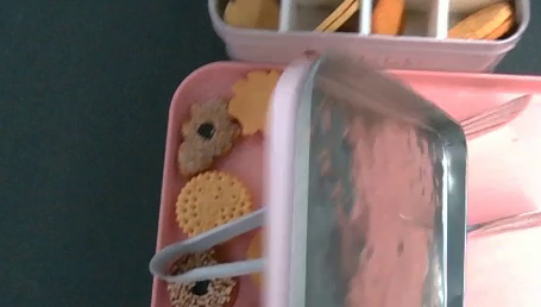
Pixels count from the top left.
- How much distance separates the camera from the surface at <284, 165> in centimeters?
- Approx. 13.3 centimetres.
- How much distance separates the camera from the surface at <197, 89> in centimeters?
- Approx. 35.0 centimetres.
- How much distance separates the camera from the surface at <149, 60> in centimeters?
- Approx. 36.6 centimetres.
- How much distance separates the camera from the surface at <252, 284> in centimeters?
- Approx. 31.9 centimetres.
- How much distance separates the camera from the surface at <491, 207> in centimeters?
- Approx. 31.4 centimetres.
